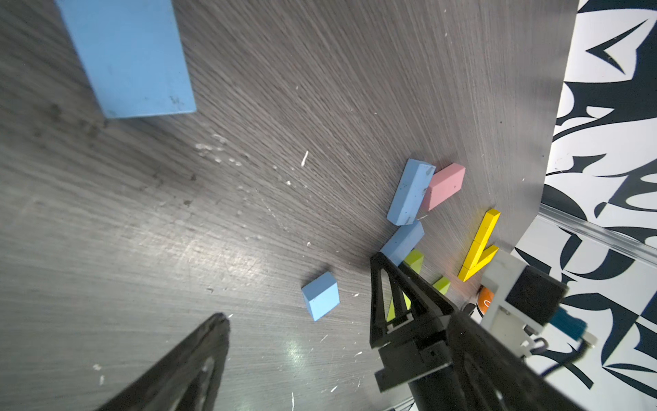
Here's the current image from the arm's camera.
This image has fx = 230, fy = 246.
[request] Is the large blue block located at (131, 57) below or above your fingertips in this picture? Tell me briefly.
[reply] In the picture, the large blue block located at (131, 57) is above the fingertips.
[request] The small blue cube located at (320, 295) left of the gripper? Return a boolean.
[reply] True
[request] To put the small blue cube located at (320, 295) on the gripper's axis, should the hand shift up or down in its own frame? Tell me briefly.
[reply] Shift down.
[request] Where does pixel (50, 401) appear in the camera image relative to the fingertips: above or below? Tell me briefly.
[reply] In the camera image, pixel (50, 401) is below the fingertips.
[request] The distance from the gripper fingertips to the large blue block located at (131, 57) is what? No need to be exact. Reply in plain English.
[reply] Distance from the fingertips to the large blue block located at (131, 57): 5 inches.
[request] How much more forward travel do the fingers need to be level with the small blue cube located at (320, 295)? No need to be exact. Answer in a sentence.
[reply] Moving straight along its axis, the tool tip reaches the level of the small blue cube located at (320, 295) after 3 inches.
